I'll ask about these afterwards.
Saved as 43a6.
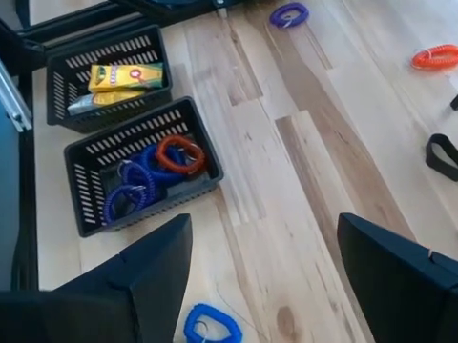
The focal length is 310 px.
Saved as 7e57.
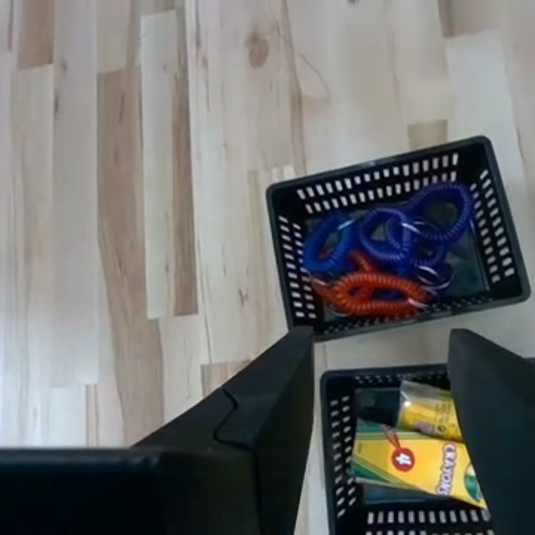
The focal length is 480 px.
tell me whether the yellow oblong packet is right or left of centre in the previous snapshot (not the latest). left
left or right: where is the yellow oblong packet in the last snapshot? right
